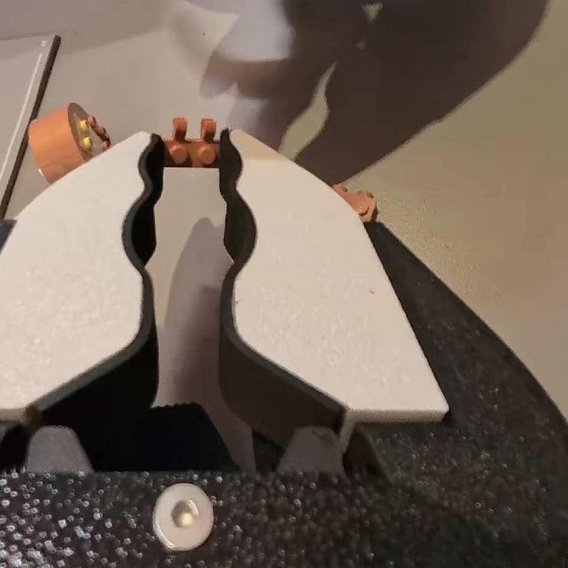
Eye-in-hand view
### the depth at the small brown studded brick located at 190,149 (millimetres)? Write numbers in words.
one hundred thirty millimetres

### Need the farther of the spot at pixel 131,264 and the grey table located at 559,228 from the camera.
the grey table located at 559,228

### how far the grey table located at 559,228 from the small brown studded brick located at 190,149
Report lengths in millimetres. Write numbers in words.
one hundred five millimetres

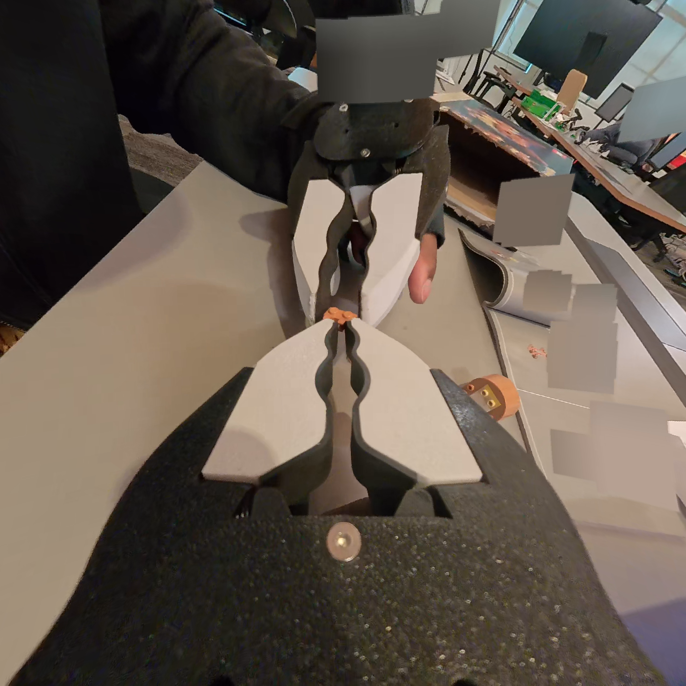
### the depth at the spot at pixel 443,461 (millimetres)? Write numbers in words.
sixty-eight millimetres

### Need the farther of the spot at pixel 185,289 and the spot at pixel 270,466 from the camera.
the spot at pixel 185,289

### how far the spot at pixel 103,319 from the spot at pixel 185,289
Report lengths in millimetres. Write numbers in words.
fifty millimetres

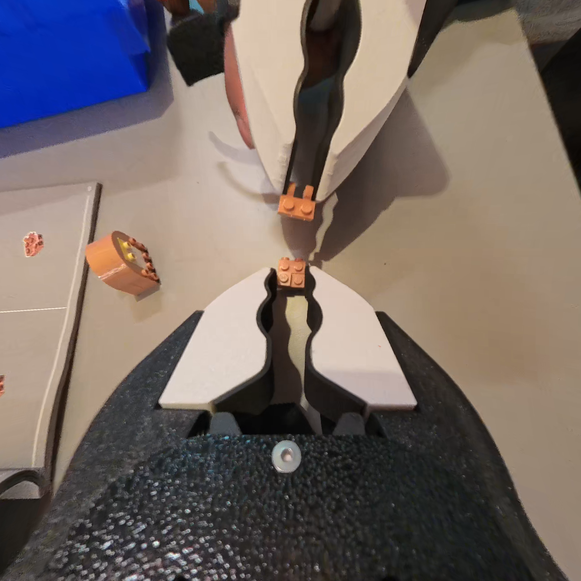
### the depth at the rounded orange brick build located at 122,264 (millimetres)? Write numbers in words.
one hundred thirty-three millimetres

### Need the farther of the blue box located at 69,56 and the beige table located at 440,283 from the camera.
the blue box

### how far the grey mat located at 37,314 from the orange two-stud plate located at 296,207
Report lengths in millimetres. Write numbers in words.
one hundred seventy-nine millimetres

